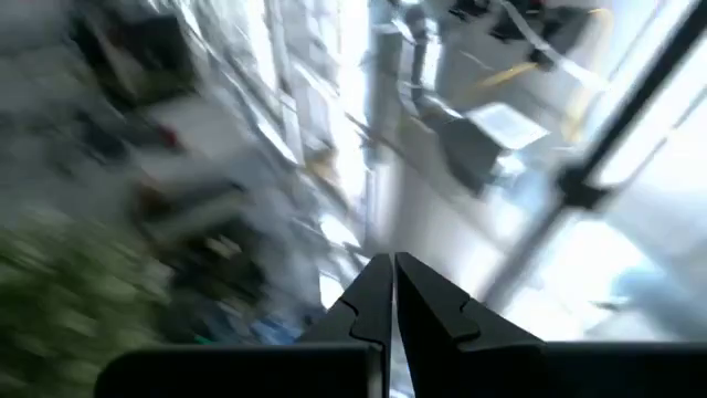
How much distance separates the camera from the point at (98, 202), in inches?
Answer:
131.0 inches
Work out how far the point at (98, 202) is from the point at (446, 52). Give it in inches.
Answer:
132.7 inches
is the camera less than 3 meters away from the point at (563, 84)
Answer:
yes
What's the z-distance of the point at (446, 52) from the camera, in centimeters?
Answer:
165.3 centimeters
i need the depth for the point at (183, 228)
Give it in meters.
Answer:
3.599 meters
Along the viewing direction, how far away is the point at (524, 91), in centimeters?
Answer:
146.8 centimeters
